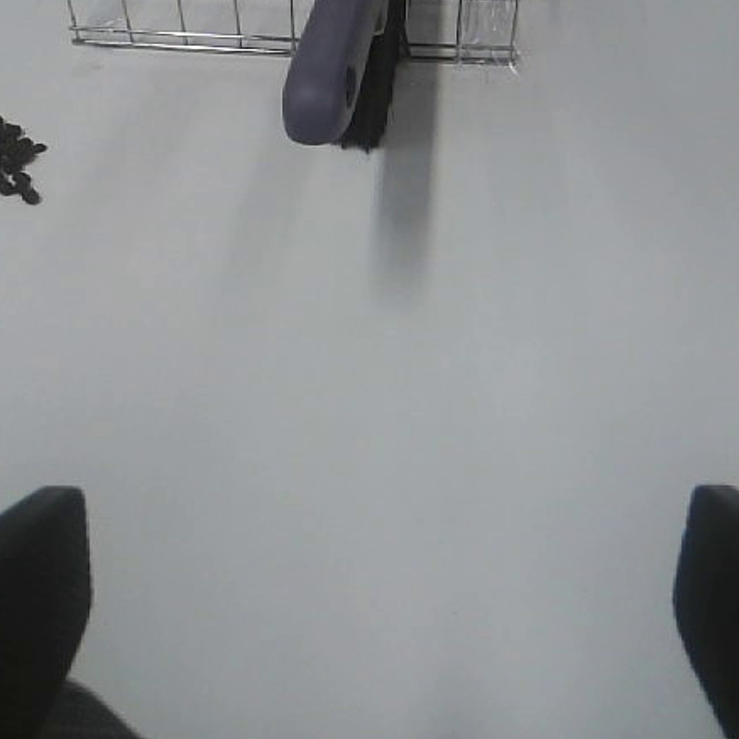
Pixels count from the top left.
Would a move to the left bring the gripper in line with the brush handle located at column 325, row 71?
Yes

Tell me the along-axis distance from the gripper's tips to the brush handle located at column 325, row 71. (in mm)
About 254 millimeters

